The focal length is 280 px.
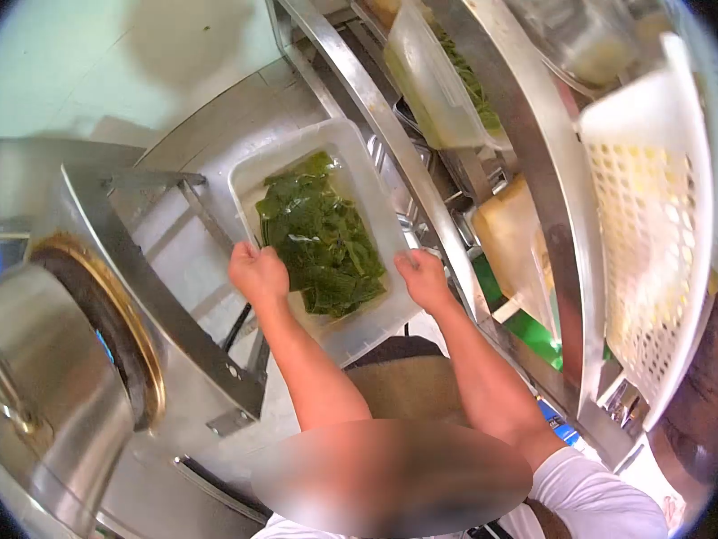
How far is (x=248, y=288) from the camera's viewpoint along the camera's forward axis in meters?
0.344

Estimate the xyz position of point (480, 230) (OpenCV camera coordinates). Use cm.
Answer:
(21.6, -6.9, 45.5)

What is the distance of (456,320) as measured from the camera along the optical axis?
0.380m

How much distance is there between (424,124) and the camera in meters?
0.382

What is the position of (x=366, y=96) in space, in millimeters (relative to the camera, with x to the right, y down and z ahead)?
(15, -274, 379)

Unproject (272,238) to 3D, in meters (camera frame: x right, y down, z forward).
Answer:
(-0.171, -0.061, 0.526)

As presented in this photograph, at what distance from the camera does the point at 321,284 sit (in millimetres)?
568

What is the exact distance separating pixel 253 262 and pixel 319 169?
243 mm

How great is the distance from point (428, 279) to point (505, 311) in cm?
23.7

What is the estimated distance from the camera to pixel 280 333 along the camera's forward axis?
1.088 feet

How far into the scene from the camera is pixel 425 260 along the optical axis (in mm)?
428

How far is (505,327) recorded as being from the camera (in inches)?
20.63

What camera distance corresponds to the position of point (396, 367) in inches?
20.96

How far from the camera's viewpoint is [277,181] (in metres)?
0.494
